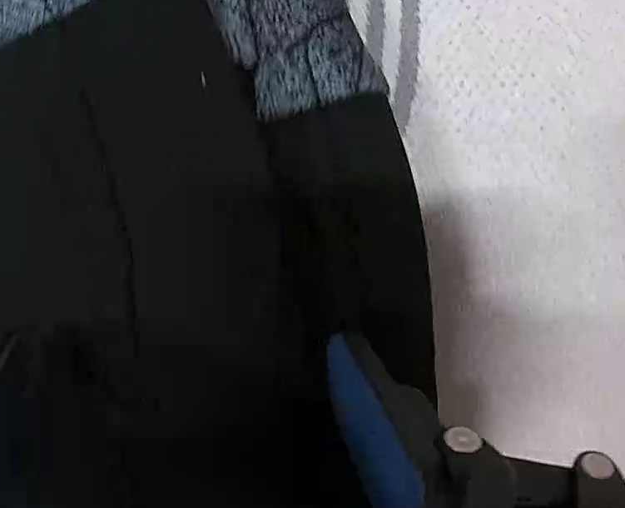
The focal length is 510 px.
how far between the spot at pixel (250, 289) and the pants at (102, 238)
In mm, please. 40
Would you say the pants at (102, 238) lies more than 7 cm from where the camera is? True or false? True.
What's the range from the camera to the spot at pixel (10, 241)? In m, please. 0.128
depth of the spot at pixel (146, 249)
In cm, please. 12.3
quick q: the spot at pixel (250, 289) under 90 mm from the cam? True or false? False.
